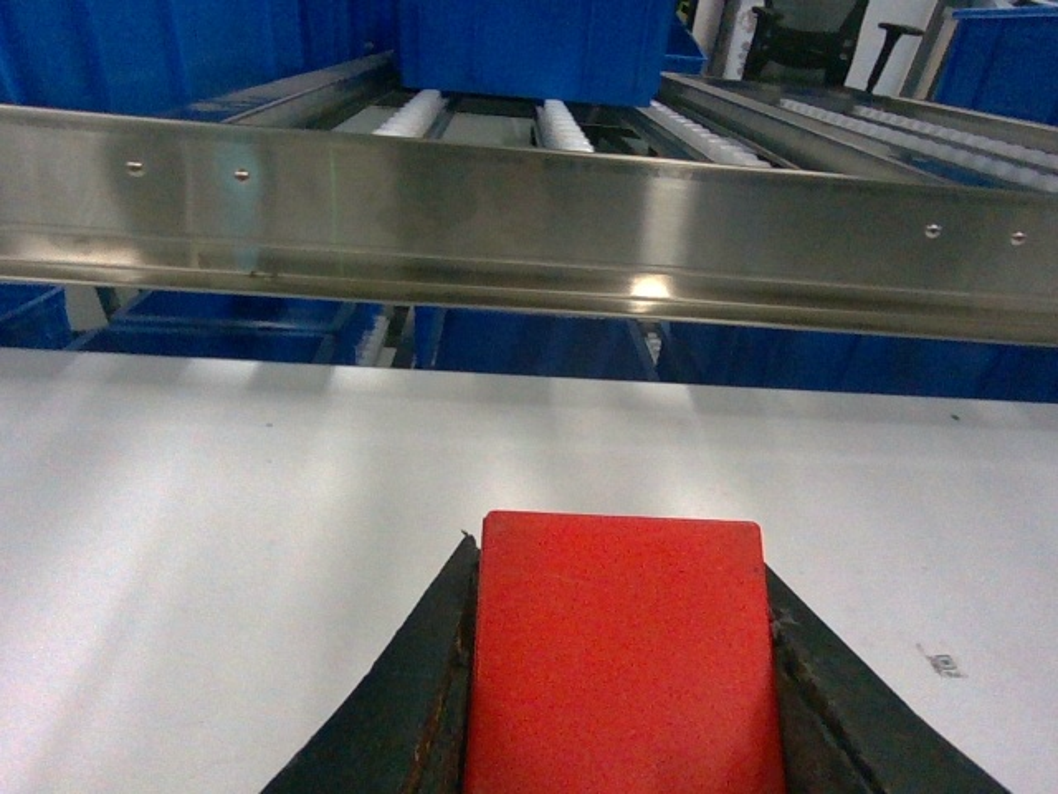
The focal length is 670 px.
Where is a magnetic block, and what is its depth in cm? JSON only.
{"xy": [620, 654], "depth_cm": 7.7}
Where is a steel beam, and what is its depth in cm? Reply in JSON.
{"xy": [529, 224], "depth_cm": 39.7}
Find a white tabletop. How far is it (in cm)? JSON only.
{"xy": [217, 548], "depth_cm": 36.3}
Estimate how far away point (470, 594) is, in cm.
7.9
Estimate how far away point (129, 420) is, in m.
0.43
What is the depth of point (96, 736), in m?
0.28
